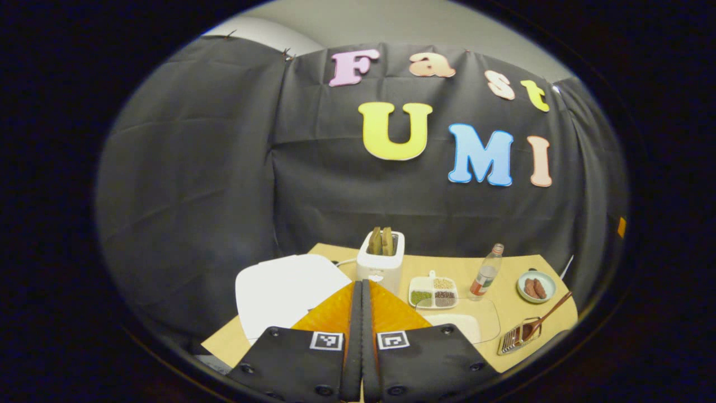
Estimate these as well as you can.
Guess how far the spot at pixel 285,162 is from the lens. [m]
0.897
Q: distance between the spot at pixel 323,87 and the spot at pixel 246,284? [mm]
1040
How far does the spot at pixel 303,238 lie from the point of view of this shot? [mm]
1001
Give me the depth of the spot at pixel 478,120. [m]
0.631
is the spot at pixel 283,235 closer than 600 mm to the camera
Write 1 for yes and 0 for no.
0
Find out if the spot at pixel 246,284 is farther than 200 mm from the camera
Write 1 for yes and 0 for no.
1
